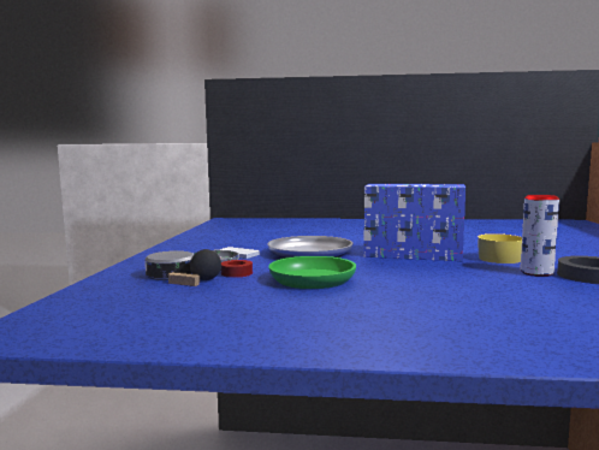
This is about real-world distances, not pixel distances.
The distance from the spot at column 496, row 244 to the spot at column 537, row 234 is 11 centimetres.
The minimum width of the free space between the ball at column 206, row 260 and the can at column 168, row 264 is 1 centimetre.
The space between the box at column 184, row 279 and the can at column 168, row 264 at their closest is 1 centimetre.
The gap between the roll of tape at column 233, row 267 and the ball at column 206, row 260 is 1 centimetre.
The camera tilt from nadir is 81°.
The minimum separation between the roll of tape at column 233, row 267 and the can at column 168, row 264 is 4 centimetres.
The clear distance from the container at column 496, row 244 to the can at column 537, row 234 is 5 centimetres.
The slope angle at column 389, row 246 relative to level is 90°.
